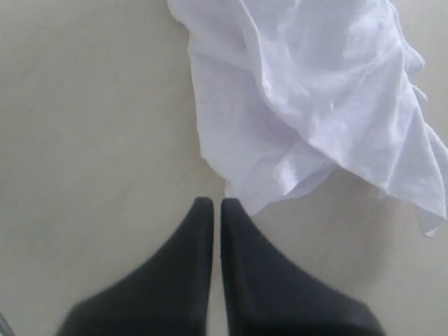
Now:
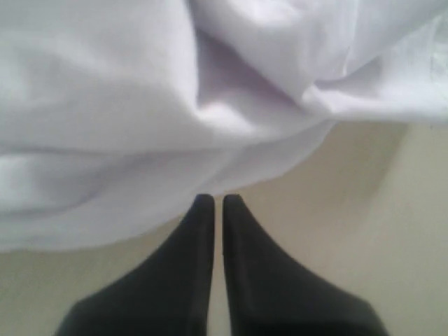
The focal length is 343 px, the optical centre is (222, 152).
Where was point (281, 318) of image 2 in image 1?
on the gripper
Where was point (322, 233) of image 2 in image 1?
[326, 237]
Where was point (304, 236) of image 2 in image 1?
[314, 237]
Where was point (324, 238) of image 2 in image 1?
[327, 241]
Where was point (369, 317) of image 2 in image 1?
on the gripper
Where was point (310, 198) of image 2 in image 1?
[319, 214]
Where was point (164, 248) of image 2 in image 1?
on the gripper
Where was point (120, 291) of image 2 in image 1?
on the gripper
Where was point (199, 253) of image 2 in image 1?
on the gripper
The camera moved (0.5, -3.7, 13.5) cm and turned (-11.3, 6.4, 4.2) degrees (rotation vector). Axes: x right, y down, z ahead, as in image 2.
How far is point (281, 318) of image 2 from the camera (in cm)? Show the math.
Same point in image 1: it moves with the camera, so can't triangulate
Depth ≈ 5.2 cm
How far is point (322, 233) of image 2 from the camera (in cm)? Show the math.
Same point in image 1: (326, 237)
Lens distortion: small
Without the rotation = (326, 237) rotated by (11.3, -6.4, -4.2) degrees = (286, 160)
Parallax in y = 160 - 233 = -73 px
Pixels from centre = 160 - 152 = 8 px
Depth = (focal length · move down - pixels from centre · move ahead) / parallax = (343 · (-3.7) - 8 · 13.5) / (-73) = (-1269.1 - 108) / (-73) = -1377.1 / (-73) = 18.9 cm
